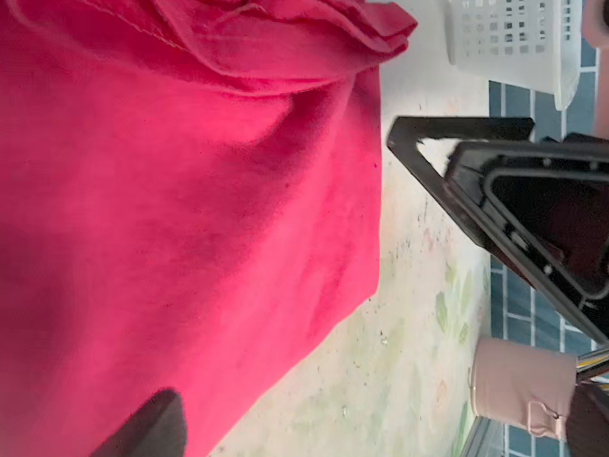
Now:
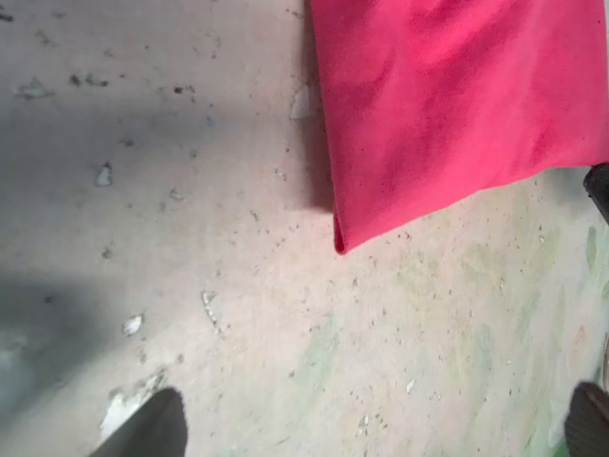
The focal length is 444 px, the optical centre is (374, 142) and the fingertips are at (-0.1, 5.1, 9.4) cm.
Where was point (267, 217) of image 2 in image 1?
out of view
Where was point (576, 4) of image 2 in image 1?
[353, 156]
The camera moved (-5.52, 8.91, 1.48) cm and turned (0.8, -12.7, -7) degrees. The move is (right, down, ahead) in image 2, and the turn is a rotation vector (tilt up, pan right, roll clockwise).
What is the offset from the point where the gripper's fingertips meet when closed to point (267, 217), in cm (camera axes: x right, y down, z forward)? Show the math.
Match in image 1: out of view, so can't triangulate
Depth ≈ 14.0 cm
Right of the camera ≈ -3.4 cm
Down from the camera ≈ 2.2 cm
From the fingertips = (right, down, depth) − fingertips = (-3.4, 2.2, 14.0) − (-0.1, 5.1, 9.4) = (-3.3, -2.9, 4.6) cm
Between the fingers? no
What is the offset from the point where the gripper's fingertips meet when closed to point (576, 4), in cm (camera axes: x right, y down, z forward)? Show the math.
Match in image 1: (353, 156)
Lens distortion: small
Without the rotation = (353, 156) rotated by (-0.8, 12.7, 7) degrees = (450, 166)
Shift in y = 166 − 4 = 162 px
Pixels from centre = 166 − 142 = 24 px
Depth = (focal length × move down − pixels from centre × move ahead) / shift = (444 × 8.91 − 24 × 1.48) / 162 = (3956.04 − 35.52) / 162 = 3920.52 / 162 = 24.2 cm
Right of the camera ≈ 11.0 cm
Down from the camera ≈ -7.0 cm
From the fingertips = (right, down, depth) − fingertips = (11.0, -7.0, 24.2) − (-0.1, 5.1, 9.4) = (11.1, -12.1, 14.8) cm
Between the fingers? no
